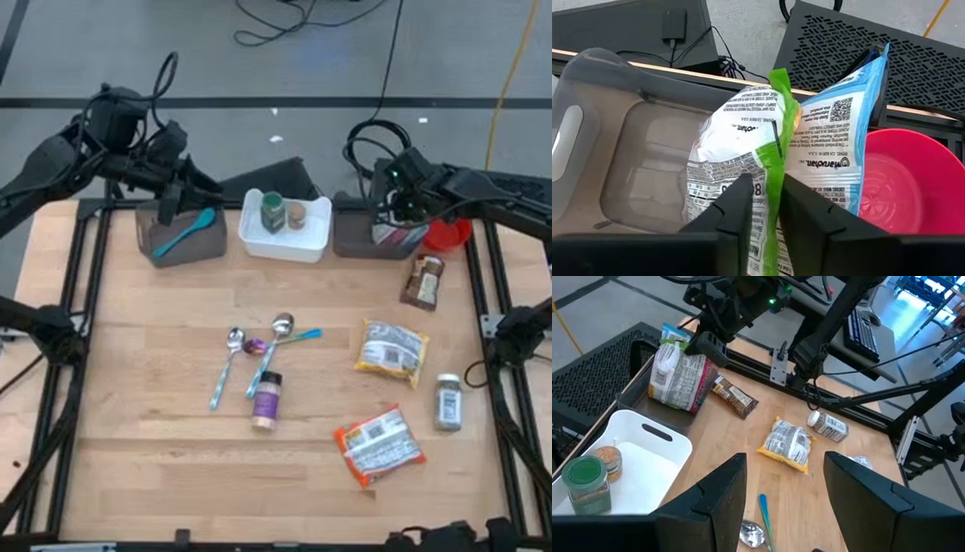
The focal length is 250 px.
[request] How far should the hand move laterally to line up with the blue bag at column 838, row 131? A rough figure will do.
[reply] 0.04 meters to the right
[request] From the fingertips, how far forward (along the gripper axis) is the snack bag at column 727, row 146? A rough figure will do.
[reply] 0.02 meters
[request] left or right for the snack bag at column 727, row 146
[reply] Left
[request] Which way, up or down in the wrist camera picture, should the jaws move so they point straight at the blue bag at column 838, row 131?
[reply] Up
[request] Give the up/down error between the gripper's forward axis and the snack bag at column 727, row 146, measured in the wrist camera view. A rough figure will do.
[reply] 0.01 meters up
